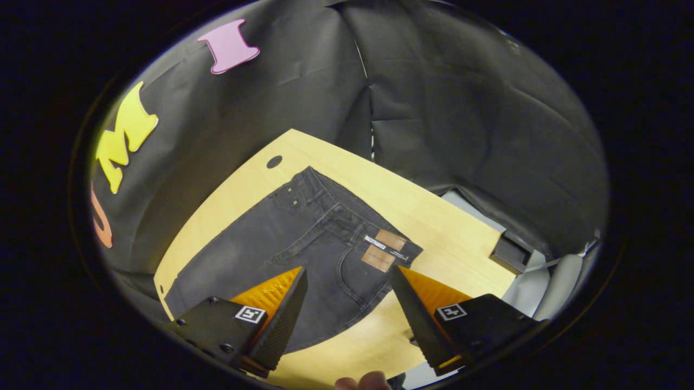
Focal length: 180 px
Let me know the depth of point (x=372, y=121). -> 80.1 centimetres
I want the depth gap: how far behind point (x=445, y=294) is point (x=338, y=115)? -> 57.7 centimetres
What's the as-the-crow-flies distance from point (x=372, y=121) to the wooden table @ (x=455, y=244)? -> 79.2 centimetres
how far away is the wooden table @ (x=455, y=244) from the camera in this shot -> 20.3 centimetres
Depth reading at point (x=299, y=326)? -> 18.2 centimetres
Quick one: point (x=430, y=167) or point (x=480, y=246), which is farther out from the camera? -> point (x=430, y=167)
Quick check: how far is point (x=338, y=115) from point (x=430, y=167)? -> 63.9 centimetres
